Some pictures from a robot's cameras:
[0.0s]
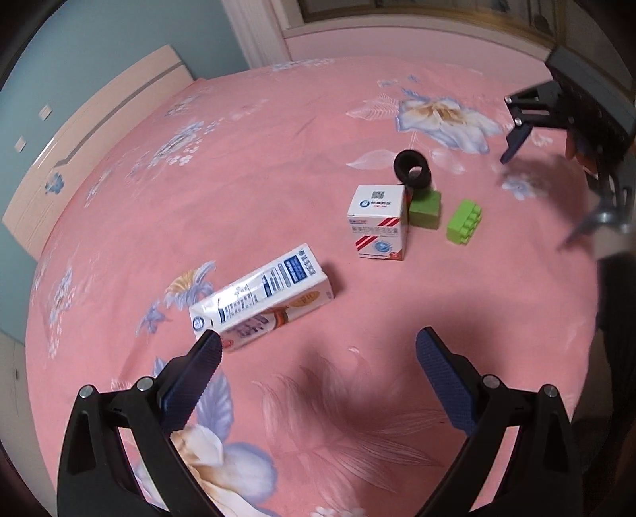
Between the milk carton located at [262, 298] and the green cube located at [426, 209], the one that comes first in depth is the milk carton.
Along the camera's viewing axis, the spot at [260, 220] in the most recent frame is 28.1 cm out.
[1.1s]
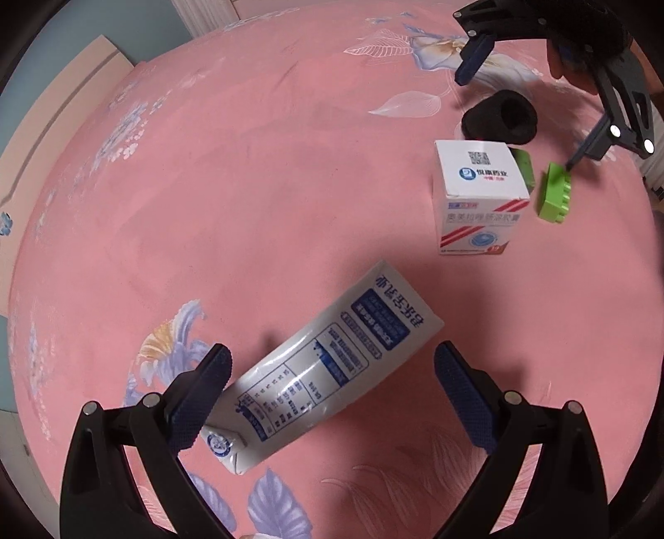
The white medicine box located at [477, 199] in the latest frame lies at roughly 9.6 cm from the camera.
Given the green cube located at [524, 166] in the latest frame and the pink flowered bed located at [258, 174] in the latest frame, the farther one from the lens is the pink flowered bed.
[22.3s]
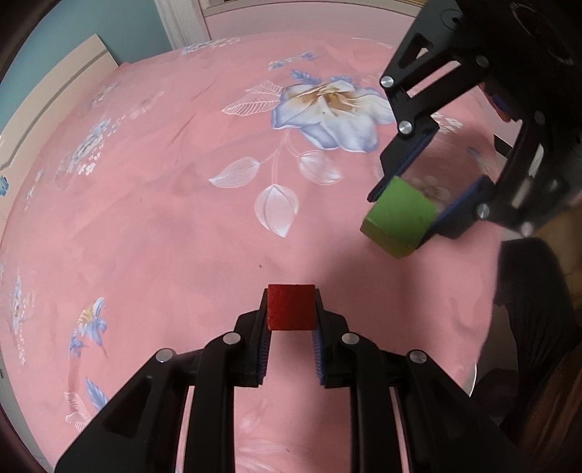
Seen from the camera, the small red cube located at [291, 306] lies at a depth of 8.9 cm.
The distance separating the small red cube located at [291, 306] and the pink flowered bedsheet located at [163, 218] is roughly 22.6 cm.
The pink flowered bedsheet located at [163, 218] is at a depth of 24.0 cm.
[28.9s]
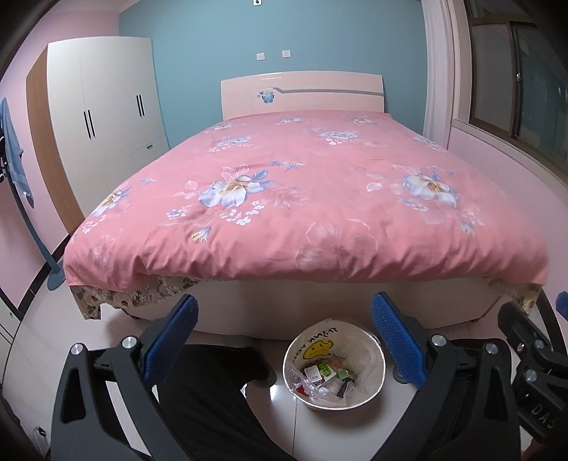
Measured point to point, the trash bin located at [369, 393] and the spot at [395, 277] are 30.3 cm apart.
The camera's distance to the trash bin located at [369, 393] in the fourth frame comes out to 40.0 cm.
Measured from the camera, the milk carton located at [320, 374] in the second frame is 9.3 cm away.
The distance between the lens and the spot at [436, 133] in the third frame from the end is 16.8 cm.
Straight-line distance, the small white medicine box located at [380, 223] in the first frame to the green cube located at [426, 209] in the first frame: 6.2 cm.
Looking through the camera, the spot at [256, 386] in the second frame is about 9.4 cm away.
